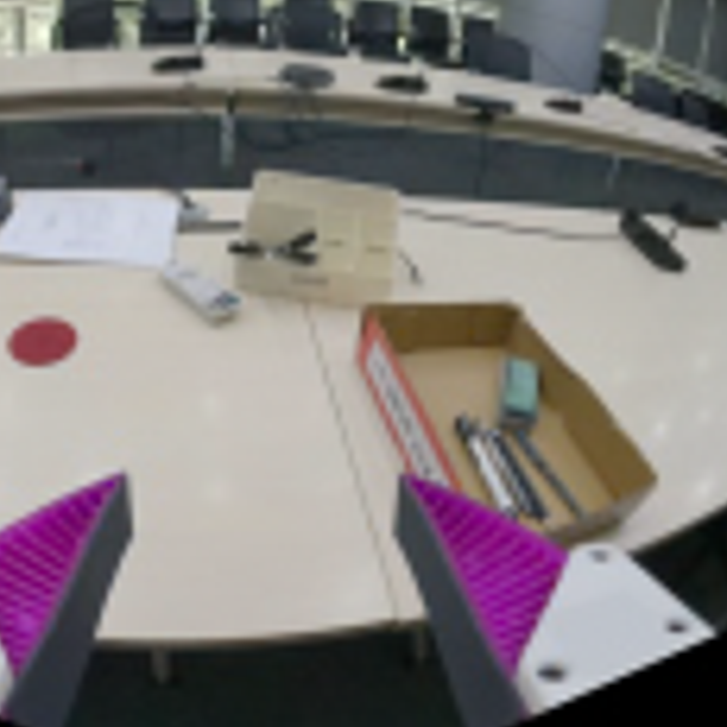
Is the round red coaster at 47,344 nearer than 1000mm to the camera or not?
Yes.
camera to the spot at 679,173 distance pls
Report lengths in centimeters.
293.9cm.
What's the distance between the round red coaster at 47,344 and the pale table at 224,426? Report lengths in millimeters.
251mm.
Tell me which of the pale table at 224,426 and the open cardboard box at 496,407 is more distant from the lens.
The open cardboard box.
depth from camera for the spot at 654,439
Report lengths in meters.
0.655m.
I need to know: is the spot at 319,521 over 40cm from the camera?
Yes.
